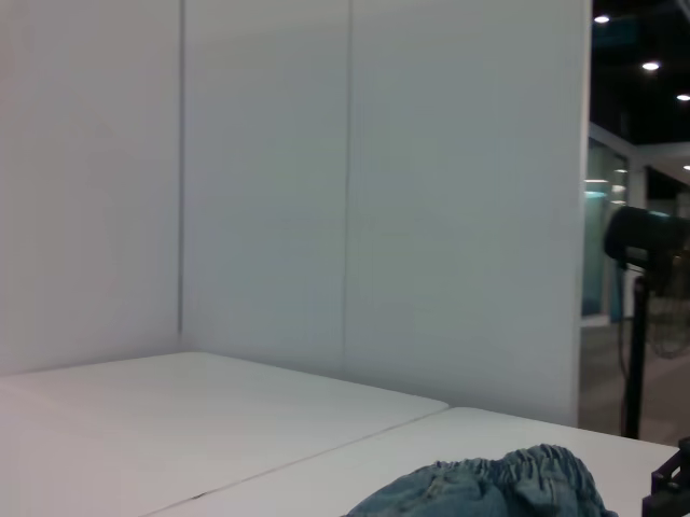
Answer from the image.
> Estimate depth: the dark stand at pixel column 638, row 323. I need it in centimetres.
160.6 cm
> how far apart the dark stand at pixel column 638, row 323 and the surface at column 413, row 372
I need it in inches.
32.3 in
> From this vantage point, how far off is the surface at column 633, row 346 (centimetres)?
160.6 cm
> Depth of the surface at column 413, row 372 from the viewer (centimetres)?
105.5 cm
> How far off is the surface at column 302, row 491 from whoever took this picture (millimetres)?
604 mm
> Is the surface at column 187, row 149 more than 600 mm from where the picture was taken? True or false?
true
